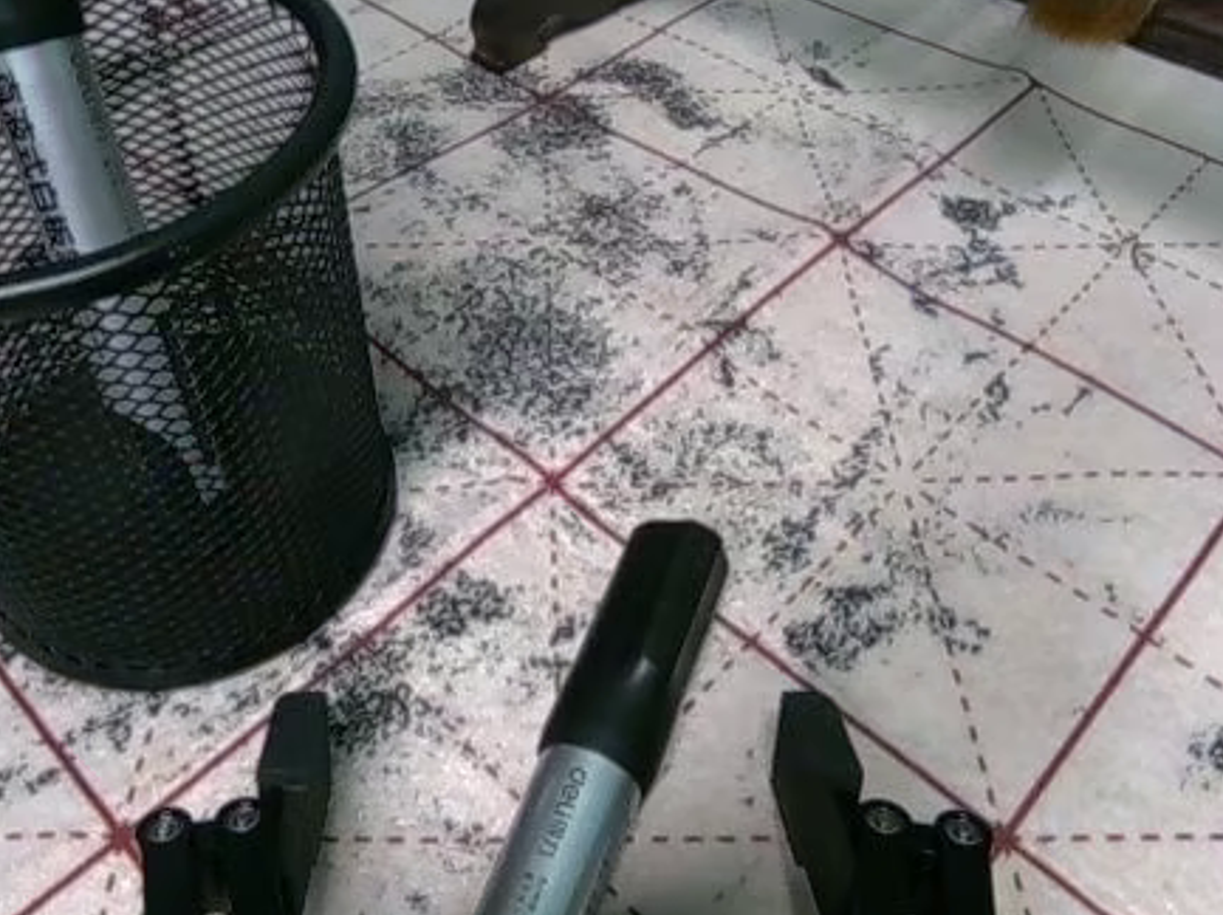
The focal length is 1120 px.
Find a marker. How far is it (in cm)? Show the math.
Pixel: (611, 721)
Edges: (545, 725), (659, 767)
Apparent size = √((659 - 545)² + (767 - 725)²) = 121 px
Real size ≈ 1.9 cm
Depth = focal length × real size / apparent size = 1120 × 1.9 / 121 = 17.6 cm
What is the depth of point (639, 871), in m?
0.173
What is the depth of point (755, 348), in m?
0.248
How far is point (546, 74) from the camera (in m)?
0.328
